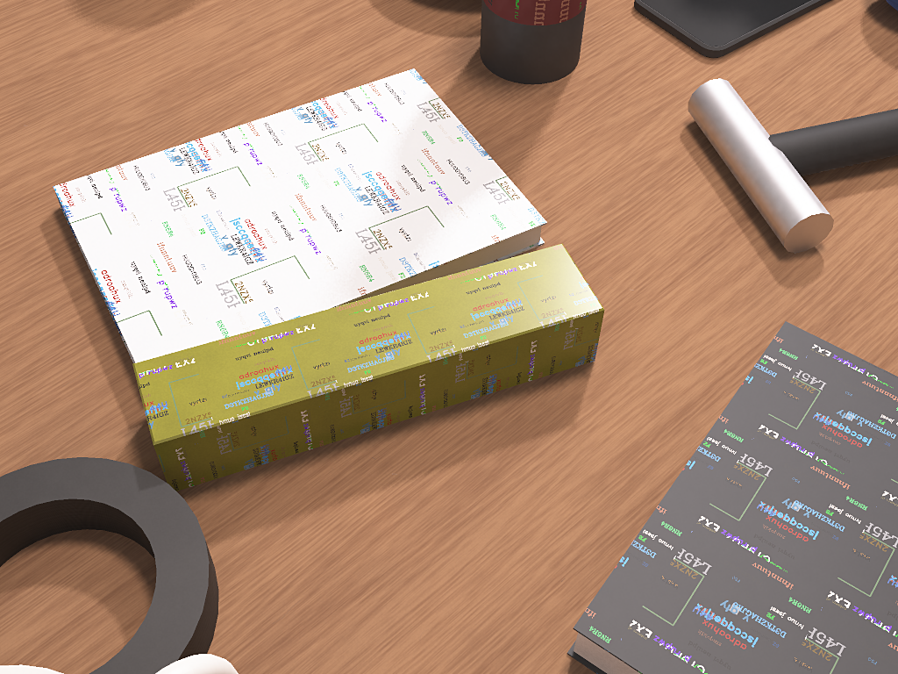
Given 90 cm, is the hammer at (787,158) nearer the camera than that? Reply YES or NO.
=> YES
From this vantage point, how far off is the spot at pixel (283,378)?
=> 43.7 cm
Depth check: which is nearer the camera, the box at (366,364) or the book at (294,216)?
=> The box
